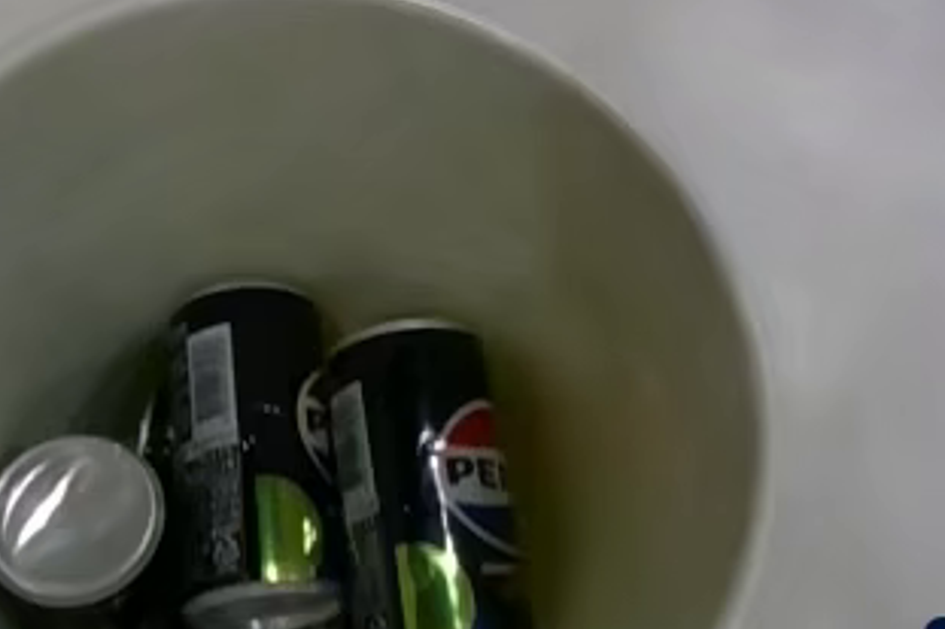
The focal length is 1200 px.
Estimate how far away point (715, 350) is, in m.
0.293
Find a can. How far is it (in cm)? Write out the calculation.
Position in the image: (436, 548)
Edge pixels: (344, 517), (509, 489)
Size in the image = √((509 − 344)² + (517 − 489)²) = 167 px
Physical size ≈ 4.6 cm
Depth = focal length × physical size ÷ size in the image = 1200 × 4.6 ÷ 167 = 33.1 cm
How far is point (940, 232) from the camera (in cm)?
60.3
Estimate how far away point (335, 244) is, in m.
0.375
